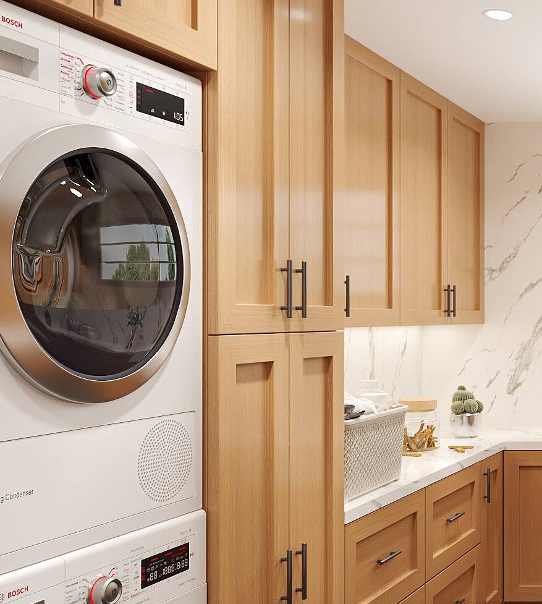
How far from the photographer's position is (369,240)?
327 cm

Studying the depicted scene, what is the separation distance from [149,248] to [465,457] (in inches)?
86.3

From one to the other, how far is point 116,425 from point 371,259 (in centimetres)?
181

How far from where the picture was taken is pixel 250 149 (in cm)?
206

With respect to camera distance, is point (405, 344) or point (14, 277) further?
point (405, 344)

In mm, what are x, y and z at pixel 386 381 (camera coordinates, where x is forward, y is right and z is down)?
(4123, 571, 393)

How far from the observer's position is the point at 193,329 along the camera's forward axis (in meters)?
1.88

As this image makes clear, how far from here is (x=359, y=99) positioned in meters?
3.17

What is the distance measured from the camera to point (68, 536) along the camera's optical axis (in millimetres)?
1548

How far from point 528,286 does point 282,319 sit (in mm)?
2731

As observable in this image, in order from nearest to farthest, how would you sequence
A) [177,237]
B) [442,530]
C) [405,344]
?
[177,237] → [442,530] → [405,344]

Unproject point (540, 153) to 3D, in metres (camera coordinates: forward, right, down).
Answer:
(4.52, 1.47, -0.81)

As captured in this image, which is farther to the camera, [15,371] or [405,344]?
[405,344]

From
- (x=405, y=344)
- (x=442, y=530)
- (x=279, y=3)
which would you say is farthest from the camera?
(x=405, y=344)

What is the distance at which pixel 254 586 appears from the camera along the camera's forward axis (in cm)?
206

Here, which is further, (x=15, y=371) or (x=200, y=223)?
(x=200, y=223)

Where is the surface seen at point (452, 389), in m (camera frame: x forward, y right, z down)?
(4.55, 0.99, 0.48)

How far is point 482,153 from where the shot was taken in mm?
4525

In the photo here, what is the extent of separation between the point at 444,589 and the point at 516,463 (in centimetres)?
92

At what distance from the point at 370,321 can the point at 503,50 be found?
117cm

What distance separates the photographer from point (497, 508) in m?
3.86

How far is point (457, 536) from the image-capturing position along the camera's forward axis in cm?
338

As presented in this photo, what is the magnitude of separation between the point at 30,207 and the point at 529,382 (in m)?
3.61
